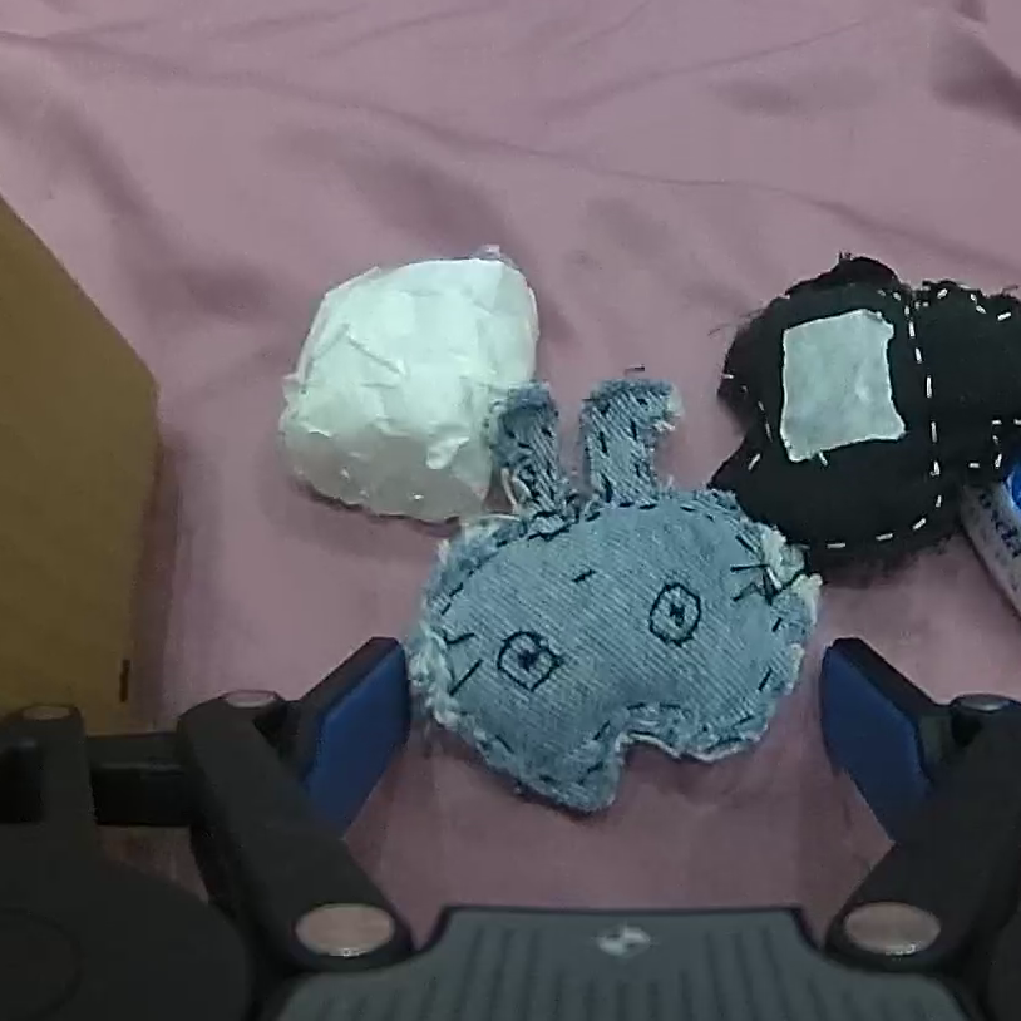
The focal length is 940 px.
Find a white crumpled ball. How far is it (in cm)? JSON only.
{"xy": [412, 399], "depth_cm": 14.9}
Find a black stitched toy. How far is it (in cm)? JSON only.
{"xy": [881, 423], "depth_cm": 15.0}
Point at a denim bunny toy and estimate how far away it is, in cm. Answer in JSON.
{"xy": [616, 650], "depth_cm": 14.3}
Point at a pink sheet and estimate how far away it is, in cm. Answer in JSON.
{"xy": [630, 11], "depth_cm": 24.1}
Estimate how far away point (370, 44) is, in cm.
22.7
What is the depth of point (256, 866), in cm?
6.6
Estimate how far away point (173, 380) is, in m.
0.18
